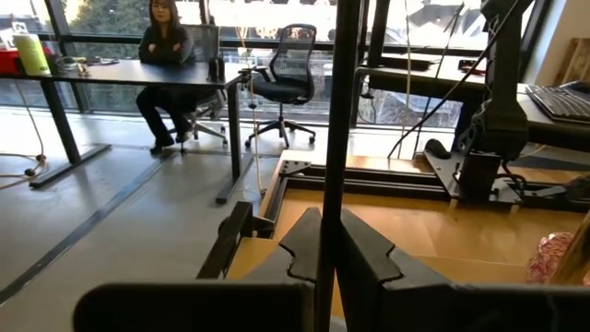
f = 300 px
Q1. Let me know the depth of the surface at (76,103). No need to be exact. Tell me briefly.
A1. 3.4 metres.

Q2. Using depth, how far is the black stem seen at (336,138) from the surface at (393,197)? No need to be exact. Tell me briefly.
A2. Somewhere around 0.5 metres.

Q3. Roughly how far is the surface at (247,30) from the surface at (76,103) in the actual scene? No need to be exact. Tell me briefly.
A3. About 2.2 metres.

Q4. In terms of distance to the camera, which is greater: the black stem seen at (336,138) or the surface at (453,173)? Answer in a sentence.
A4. The surface at (453,173) is the more distant one.

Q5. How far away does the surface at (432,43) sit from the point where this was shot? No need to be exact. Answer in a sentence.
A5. It's about 3.0 metres away.

